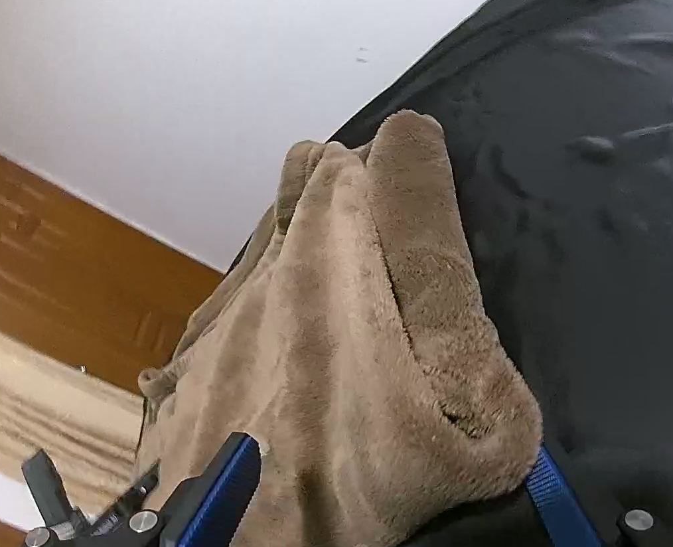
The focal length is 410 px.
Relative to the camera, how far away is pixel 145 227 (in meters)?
1.902

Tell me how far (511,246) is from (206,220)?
1906mm

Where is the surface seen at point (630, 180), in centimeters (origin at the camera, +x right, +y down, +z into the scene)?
(10.9, -3.9, 12.4)

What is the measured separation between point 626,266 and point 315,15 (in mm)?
1631

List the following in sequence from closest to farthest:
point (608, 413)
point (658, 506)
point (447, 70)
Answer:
point (658, 506) → point (608, 413) → point (447, 70)

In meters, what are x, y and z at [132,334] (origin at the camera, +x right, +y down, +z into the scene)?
(-0.839, 0.221, 1.516)

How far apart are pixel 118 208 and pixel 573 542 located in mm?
2131

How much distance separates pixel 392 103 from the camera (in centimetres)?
38.3

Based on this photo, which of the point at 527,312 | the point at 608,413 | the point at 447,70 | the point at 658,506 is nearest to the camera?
the point at 658,506

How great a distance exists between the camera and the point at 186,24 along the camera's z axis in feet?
4.435

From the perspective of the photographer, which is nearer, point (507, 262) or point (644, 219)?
point (644, 219)

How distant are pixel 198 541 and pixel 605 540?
82 millimetres

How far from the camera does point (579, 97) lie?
16.9cm

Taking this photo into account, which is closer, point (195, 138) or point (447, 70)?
point (447, 70)

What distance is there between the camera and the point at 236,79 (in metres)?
1.520

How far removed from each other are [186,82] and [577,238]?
174.4 centimetres

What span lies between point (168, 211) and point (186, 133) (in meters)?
0.406

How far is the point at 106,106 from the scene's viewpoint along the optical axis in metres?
1.512

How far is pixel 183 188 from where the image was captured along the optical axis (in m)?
1.801

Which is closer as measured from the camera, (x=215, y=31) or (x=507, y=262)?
(x=507, y=262)

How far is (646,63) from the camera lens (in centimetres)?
14.0

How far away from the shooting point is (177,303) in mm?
1784

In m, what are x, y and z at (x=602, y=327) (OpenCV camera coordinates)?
(0.084, 0.015, 0.109)
